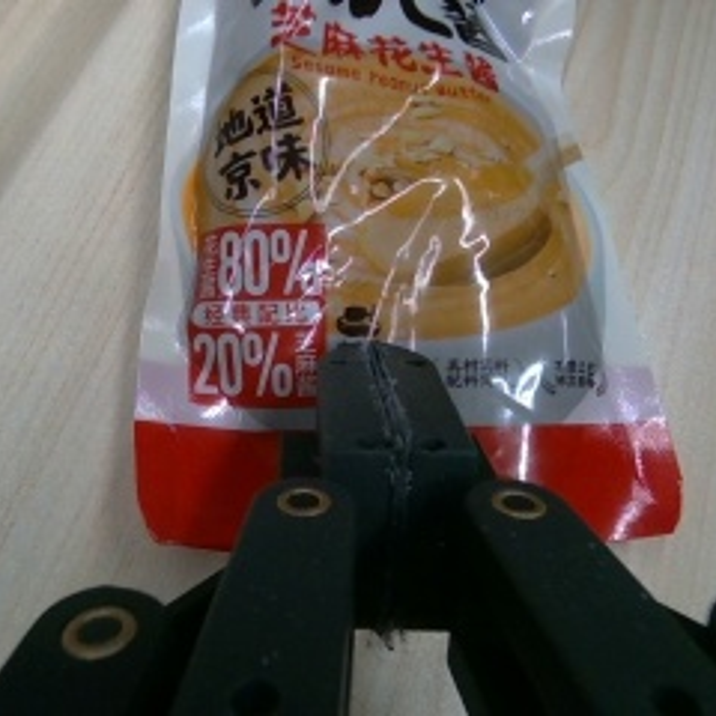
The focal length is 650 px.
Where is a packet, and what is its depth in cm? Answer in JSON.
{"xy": [380, 216], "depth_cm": 10.9}
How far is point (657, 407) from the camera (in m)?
0.116
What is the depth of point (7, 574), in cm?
9.9
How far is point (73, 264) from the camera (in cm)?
11.6
